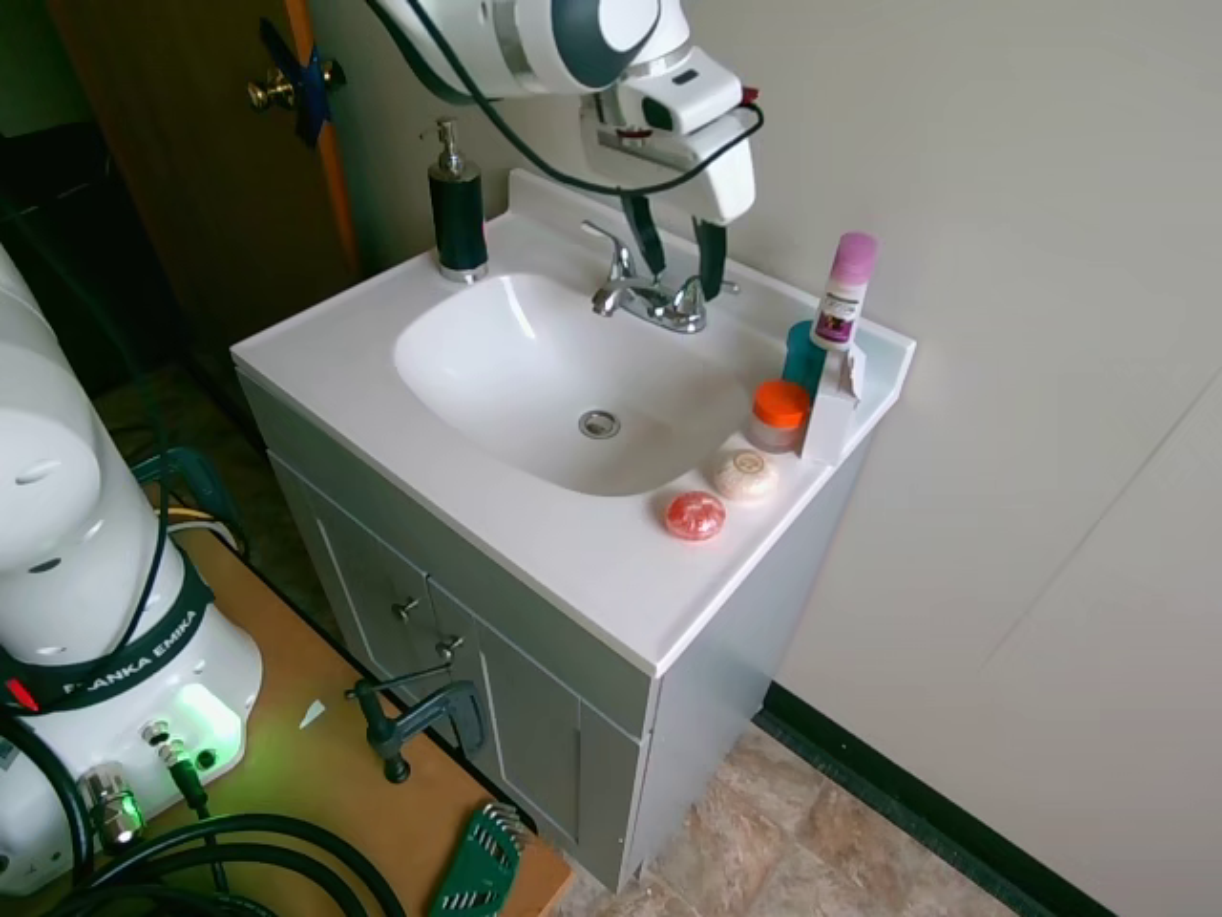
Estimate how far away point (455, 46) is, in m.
0.509
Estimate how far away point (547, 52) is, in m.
0.479
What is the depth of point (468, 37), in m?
0.498
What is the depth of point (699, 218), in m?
0.635
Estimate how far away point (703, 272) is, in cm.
67.8
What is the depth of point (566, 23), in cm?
46.2
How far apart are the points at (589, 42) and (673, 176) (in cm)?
16.3
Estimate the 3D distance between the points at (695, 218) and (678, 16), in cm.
15.0
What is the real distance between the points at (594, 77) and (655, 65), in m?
0.090
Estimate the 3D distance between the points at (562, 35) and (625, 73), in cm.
11.0
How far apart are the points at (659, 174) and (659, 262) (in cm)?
13.2
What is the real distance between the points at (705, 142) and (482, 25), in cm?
17.6
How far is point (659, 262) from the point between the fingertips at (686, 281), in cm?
4.1
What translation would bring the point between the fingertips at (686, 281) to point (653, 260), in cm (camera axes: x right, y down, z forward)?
-3.1, -2.5, 1.7
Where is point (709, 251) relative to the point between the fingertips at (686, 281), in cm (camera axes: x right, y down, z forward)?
1.2, -0.8, -7.8
